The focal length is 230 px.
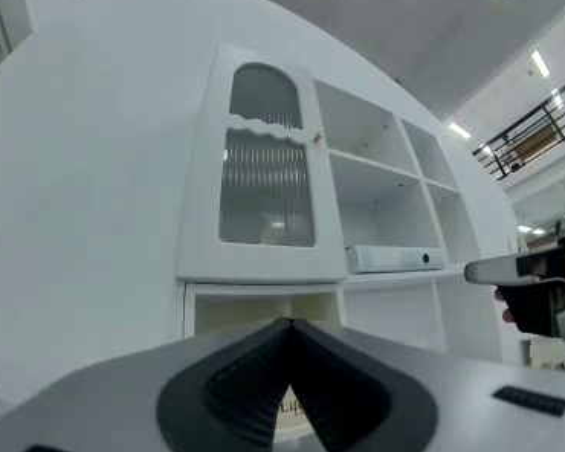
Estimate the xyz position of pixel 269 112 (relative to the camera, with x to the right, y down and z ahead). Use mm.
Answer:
(-31, -266, 502)

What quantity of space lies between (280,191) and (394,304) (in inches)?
25.70

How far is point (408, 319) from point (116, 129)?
1.22m

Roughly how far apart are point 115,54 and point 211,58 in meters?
0.42

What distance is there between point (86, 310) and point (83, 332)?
2.02 inches

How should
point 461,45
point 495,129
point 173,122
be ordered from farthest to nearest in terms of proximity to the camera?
point 495,129
point 461,45
point 173,122

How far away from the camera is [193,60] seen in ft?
2.73

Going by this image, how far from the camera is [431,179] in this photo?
90.1 cm

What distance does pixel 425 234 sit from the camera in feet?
2.15

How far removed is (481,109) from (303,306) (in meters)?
7.09

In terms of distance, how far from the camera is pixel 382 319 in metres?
0.75

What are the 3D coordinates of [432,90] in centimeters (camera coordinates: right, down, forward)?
(364.4, -321.7, 444.1)

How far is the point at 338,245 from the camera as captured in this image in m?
0.44

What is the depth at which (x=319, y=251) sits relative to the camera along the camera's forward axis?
418 millimetres

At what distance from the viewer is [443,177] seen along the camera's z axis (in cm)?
85.4

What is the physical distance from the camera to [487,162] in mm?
3917

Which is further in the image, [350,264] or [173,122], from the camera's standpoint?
[173,122]

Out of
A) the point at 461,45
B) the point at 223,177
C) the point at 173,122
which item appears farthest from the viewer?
the point at 461,45

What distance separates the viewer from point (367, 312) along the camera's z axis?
733 millimetres

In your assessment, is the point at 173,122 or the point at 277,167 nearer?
the point at 277,167

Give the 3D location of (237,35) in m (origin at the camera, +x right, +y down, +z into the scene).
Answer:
(-0.253, -1.044, 1.026)

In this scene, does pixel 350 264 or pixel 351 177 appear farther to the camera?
pixel 351 177

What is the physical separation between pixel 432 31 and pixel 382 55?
3.941 ft
